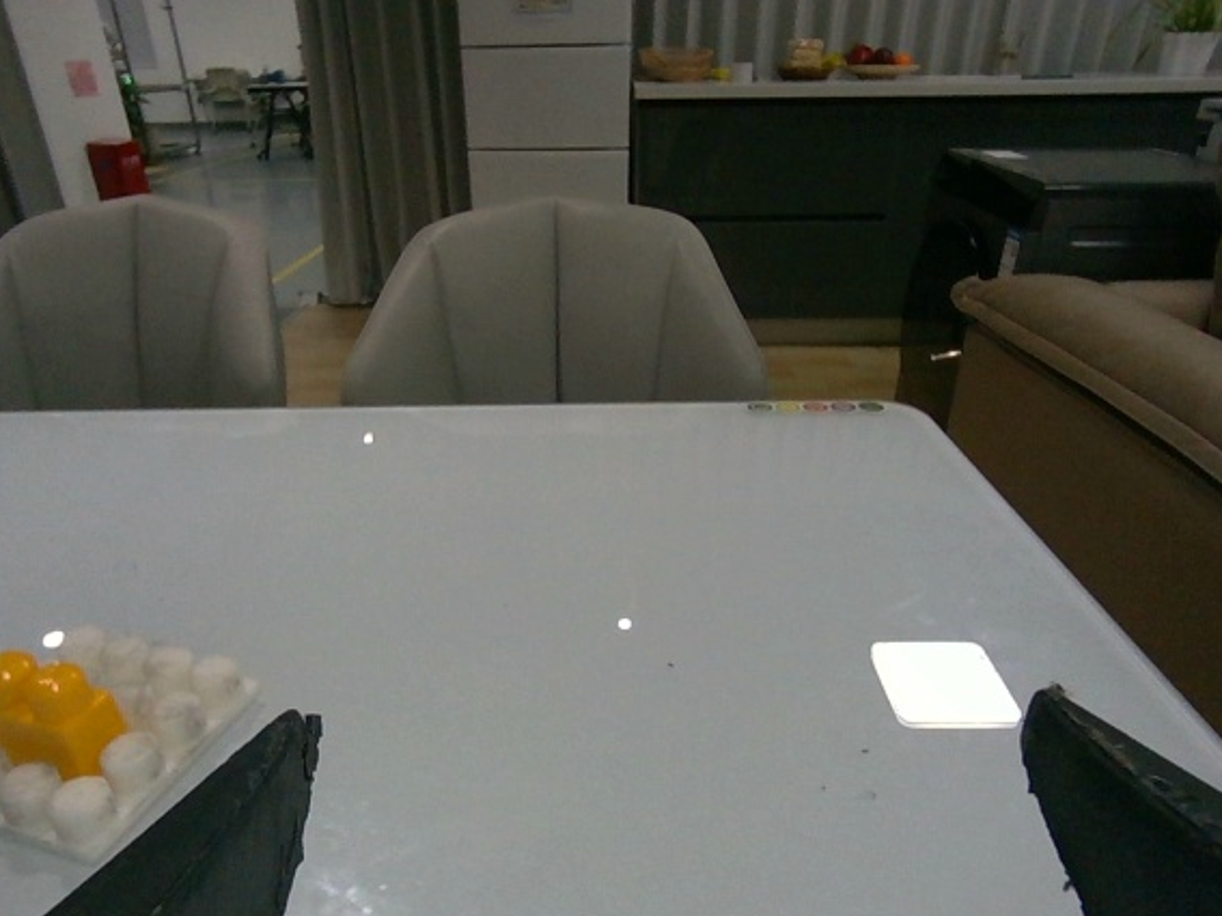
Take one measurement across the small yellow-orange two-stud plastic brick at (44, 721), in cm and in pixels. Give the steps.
True size ≈ 4.8 cm
Opposite edges: (33, 760), (62, 663)
Apparent size = √((62 - 33)² + (760 - 663)²) = 101 px
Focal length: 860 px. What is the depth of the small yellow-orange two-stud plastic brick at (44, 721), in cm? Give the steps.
Depth = focal length · true size / apparent size = 860 · 4.8 / 101 = 40.9 cm
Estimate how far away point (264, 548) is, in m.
0.660
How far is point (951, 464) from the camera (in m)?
0.767
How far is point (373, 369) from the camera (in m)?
0.943
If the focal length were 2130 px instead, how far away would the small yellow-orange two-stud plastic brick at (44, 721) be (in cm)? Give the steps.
Depth = focal length · true size / apparent size = 2130 · 4.8 / 101 = 101.2 cm
